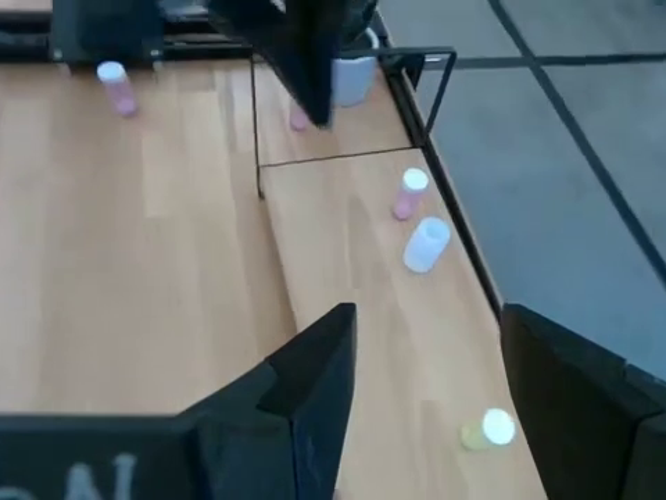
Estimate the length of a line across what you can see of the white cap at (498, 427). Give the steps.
True size ≈ 2.6 cm
Edges: (498, 409), (498, 445)
Apparent size = 445 - 409 = 36 px
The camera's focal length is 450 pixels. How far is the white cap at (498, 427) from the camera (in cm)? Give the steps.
Distance from the camera = focal length × true size / apparent size = 450 × 2.6 / 36 = 32.5 cm
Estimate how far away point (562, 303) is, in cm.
159.3
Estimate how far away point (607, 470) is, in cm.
6.4
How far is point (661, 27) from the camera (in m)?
2.737
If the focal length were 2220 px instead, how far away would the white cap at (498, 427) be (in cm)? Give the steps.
Distance from the camera = focal length × true size / apparent size = 2220 × 2.6 / 36 = 160.3 cm
